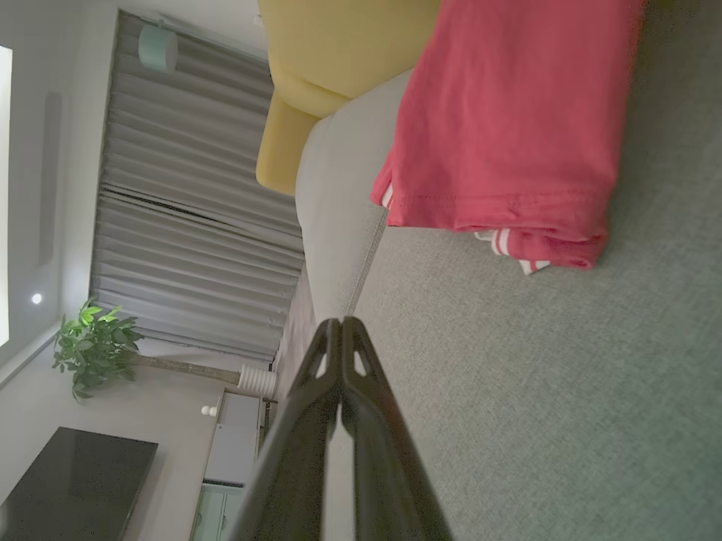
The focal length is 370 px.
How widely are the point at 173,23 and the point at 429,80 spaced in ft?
11.708

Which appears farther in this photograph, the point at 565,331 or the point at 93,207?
the point at 93,207

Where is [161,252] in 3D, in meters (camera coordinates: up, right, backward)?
(0.183, -2.025, -3.641)

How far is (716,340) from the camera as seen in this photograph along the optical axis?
0.363 feet

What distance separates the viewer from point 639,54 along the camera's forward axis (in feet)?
0.534

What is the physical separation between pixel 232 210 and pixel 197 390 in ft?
5.889

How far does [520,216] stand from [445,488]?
0.467 ft

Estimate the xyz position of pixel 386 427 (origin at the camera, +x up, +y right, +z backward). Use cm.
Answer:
(-2.8, 0.4, -6.4)

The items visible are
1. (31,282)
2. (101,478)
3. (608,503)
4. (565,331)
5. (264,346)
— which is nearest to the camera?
(608,503)

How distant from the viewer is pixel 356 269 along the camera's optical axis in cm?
62.9

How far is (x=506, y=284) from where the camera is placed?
0.640 ft

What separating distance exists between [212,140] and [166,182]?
59.6 centimetres

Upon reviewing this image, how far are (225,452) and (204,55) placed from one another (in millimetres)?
3226

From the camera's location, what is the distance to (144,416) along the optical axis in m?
2.874

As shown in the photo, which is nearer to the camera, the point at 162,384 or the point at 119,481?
the point at 119,481

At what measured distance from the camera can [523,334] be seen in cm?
17.5

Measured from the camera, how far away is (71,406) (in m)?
2.693

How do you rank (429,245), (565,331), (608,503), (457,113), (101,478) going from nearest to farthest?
(608,503) < (565,331) < (457,113) < (429,245) < (101,478)

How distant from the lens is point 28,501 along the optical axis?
189.5cm

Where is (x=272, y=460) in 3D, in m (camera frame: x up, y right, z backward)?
(-0.032, -0.015, -0.059)

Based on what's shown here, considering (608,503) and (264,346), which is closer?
(608,503)

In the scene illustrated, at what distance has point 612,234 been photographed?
0.151 m

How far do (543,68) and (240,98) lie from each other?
3676 mm
